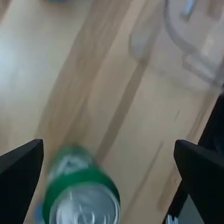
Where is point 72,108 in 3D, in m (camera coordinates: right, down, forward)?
(-0.053, -0.005, 0.263)

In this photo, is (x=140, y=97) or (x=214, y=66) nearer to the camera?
(x=140, y=97)

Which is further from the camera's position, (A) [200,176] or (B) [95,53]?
(B) [95,53]

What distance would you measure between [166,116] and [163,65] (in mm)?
73

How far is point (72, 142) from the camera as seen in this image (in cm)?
26.7

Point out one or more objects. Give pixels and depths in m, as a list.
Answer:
- upright green can [80,190]: 0.150 m

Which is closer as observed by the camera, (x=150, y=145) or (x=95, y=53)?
(x=95, y=53)

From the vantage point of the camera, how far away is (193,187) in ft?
0.306

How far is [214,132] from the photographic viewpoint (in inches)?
13.10

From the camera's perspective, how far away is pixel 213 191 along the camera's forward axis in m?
0.081

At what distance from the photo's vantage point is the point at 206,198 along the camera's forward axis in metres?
0.085

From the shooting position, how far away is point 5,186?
6.5cm

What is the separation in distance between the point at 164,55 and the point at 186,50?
35mm

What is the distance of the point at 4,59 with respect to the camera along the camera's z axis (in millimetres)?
232

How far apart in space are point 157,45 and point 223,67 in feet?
0.379

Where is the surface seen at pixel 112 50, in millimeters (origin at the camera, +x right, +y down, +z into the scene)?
(0, -83, 271)

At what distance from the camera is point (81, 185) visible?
0.494 feet

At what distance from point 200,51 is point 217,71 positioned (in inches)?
1.66
